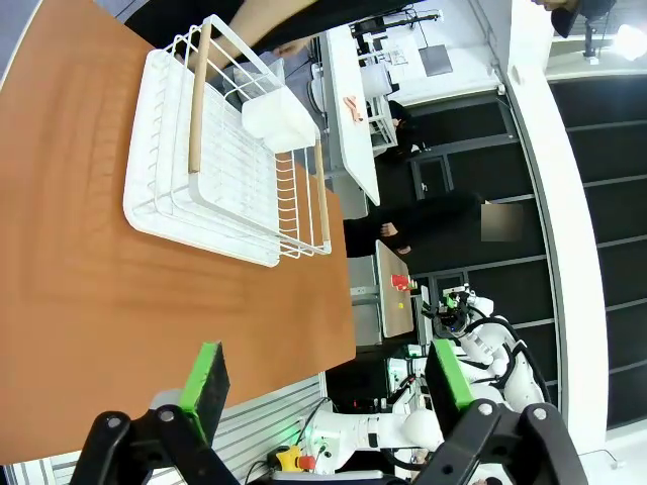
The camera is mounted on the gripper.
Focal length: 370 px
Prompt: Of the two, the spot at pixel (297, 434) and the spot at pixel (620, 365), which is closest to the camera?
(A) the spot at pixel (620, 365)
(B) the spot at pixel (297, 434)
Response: B

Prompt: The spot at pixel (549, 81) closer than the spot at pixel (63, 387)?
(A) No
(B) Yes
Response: A

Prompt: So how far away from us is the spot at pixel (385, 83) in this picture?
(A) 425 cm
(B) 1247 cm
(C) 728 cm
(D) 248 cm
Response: A

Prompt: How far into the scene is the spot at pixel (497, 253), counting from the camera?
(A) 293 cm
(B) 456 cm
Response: B

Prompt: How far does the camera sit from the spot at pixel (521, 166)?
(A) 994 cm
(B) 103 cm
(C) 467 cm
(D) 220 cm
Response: C

